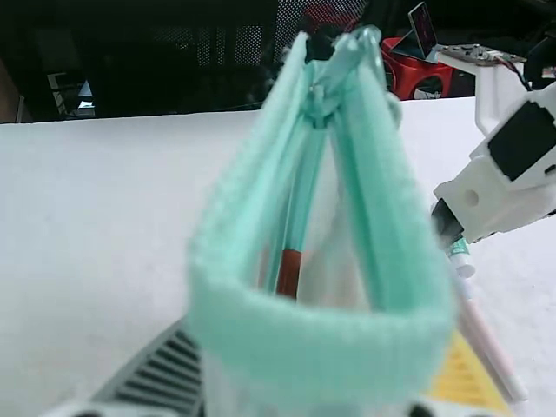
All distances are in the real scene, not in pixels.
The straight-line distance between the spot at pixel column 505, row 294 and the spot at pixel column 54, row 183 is 16 inches.
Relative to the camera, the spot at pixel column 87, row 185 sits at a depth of 15 inches.
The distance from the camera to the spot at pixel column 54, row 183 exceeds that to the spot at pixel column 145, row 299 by 3 inches.
